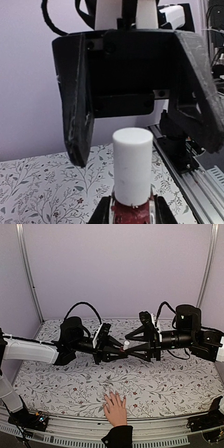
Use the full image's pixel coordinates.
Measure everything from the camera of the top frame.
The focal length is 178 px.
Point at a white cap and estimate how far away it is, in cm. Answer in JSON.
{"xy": [132, 166], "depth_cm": 6.2}
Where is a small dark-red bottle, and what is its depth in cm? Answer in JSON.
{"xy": [131, 223], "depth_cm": 6.5}
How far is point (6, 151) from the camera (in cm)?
65.3
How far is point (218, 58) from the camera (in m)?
0.68
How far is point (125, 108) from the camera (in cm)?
14.2
